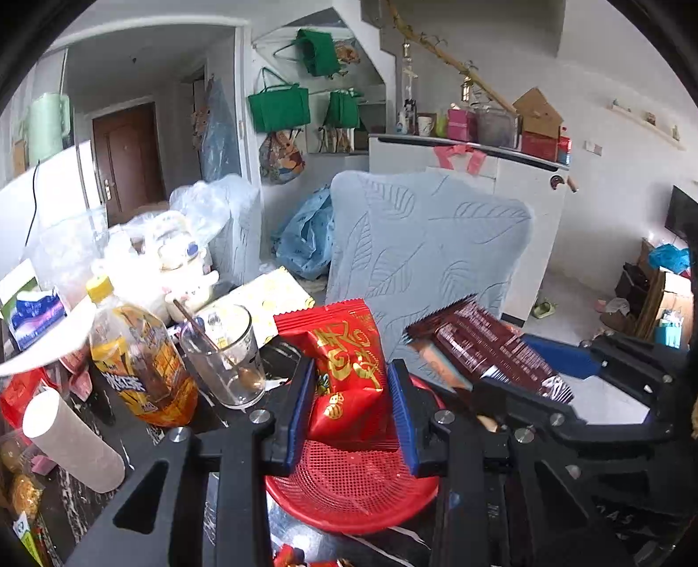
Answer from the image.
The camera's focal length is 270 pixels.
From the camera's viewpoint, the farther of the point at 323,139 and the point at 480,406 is the point at 323,139.
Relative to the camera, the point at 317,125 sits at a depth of 204 cm.
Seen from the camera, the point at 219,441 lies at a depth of 6 cm.
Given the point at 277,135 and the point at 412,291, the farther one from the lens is the point at 277,135.
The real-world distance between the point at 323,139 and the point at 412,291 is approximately 207 cm.
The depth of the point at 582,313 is 152 cm.
